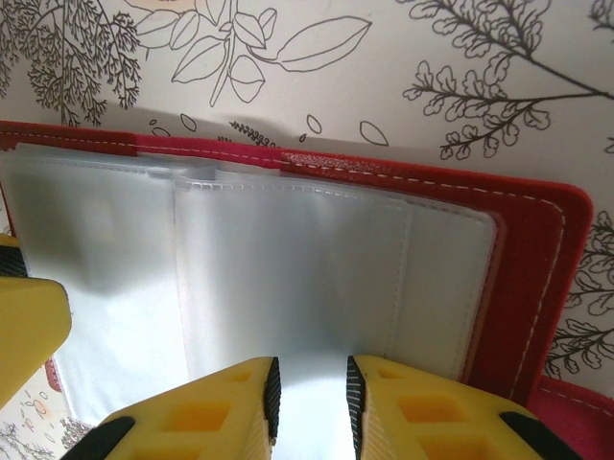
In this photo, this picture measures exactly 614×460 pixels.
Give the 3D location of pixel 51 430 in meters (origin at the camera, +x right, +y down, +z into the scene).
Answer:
(-0.139, 0.108, 0.199)

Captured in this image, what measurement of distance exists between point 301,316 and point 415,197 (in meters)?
0.039

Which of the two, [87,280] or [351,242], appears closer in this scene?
[351,242]

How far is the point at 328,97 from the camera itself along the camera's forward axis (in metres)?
0.077

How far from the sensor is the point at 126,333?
113 mm

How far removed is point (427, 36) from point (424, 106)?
0.039 ft

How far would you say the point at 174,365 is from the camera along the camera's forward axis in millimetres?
111

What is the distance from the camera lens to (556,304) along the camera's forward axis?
0.228ft

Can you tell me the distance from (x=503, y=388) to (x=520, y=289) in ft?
0.077

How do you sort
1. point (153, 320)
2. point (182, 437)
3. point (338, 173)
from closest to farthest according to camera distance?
1. point (182, 437)
2. point (338, 173)
3. point (153, 320)

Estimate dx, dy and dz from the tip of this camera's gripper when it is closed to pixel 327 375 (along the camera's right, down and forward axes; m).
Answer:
(0.003, 0.001, 0.001)

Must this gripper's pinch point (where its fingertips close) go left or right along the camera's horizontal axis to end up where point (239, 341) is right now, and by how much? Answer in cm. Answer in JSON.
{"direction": "left", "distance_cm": 2.0}

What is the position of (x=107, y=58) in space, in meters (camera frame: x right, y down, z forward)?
(-0.054, -0.045, 0.098)

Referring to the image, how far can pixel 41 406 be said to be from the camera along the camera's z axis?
0.194 m

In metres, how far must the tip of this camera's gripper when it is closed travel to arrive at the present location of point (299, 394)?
0.011

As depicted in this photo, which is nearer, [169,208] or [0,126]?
[169,208]

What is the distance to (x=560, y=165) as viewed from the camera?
2.53 inches

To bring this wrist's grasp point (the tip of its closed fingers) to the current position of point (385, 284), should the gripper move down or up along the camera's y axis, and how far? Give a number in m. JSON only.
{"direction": "up", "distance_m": 0.024}

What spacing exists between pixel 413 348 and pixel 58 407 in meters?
0.192

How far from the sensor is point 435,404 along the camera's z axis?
2.75 inches

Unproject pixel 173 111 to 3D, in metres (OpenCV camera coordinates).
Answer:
(-0.035, -0.030, 0.095)

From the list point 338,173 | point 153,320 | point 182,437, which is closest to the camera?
point 182,437

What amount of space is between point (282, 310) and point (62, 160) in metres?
0.071

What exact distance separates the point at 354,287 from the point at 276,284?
1.9cm

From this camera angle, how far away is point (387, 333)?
0.273 feet

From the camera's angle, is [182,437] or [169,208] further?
[169,208]

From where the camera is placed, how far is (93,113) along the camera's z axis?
0.107 m
